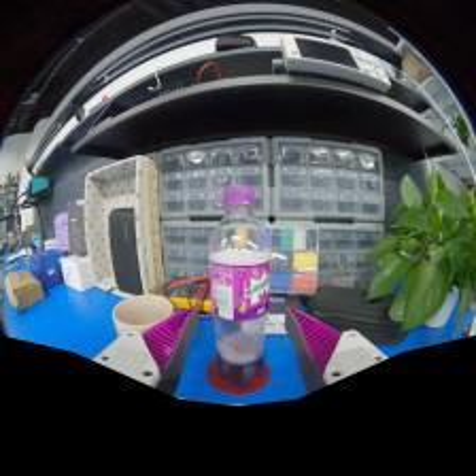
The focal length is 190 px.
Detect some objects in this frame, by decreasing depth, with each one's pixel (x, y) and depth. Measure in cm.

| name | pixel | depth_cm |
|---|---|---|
| black case | [122, 234] | 37.6 |
| beige bowl | [139, 313] | 25.5 |
| black case | [338, 309] | 25.1 |
| red round coaster | [222, 383] | 18.7 |
| plastic bottle | [239, 247] | 15.3 |

